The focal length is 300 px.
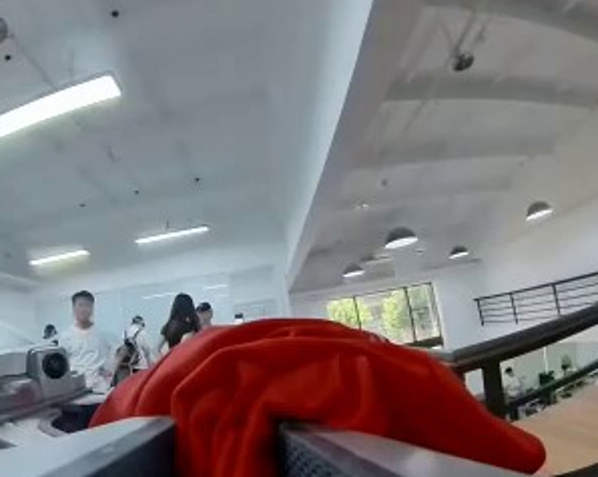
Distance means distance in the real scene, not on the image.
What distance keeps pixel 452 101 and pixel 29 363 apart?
15.985 feet

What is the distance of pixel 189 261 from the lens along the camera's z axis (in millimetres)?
5395

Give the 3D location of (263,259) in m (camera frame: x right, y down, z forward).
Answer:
(-0.636, 0.383, 5.540)

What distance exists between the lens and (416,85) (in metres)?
3.623

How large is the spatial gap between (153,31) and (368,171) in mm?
3754

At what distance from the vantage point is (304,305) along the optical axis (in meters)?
6.615

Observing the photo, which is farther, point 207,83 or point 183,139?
point 183,139

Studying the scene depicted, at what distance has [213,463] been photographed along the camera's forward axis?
82 mm

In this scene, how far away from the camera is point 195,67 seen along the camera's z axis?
2.717 m

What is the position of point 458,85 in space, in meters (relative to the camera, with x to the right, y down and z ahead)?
(2.102, -1.977, 3.701)

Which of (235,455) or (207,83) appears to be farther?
(207,83)

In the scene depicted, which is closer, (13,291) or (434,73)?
(434,73)

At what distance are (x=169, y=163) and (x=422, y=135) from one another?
12.497ft

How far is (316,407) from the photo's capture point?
0.095 meters

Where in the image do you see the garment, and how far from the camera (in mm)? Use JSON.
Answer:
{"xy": [295, 385], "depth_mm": 98}

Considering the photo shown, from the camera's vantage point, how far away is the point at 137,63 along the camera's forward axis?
7.952 feet

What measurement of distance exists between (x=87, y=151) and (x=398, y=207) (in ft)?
18.089

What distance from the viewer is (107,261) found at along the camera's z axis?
523.9 cm
